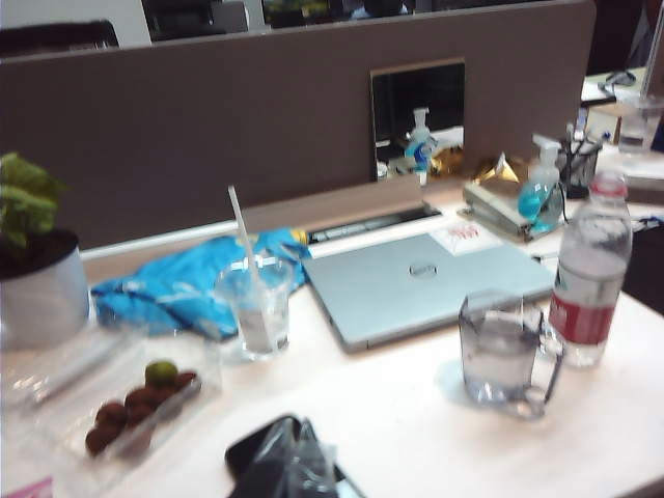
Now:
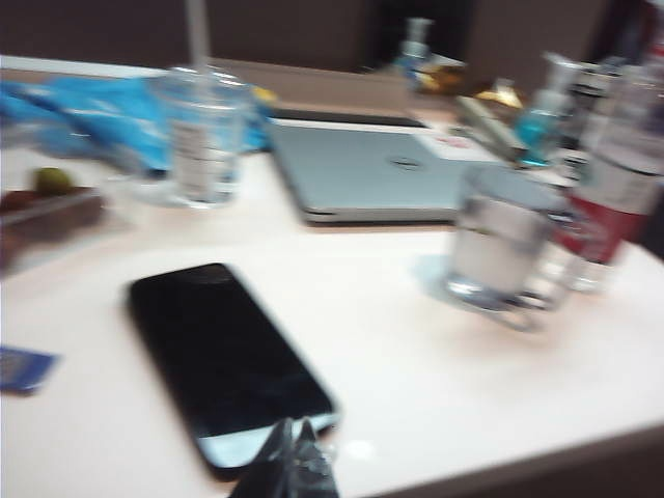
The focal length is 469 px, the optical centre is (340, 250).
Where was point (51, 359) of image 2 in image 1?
out of view
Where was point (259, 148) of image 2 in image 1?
[302, 283]
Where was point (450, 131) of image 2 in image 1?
[462, 214]
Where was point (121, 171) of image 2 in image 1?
[204, 339]
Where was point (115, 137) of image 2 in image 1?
[197, 314]
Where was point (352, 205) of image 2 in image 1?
[380, 331]
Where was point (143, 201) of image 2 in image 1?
[225, 363]
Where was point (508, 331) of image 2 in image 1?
[520, 423]
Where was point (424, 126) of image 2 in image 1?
[438, 213]
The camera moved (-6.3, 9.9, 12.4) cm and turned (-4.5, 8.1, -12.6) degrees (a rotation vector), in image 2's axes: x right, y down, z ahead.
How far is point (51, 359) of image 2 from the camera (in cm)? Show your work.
Match in image 1: out of view, so can't triangulate
Depth ≈ 27.9 cm
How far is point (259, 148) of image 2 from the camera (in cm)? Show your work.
Match in image 1: (302, 283)
Lens distortion: small
Without the rotation = (302, 283) rotated by (4.5, -8.1, 12.6) degrees = (232, 230)
Parallax in y = 230 - 148 = 82 px
Pixels from centre = 230 - 250 = -20 px
Depth = (focal length × move down - pixels from centre × move ahead) / parallax = (469 × 9.9 - (-20) × 12.4) / 82 = (4643.1 - (-248)) / 82 = 4891.1 / 82 = 59.6 cm
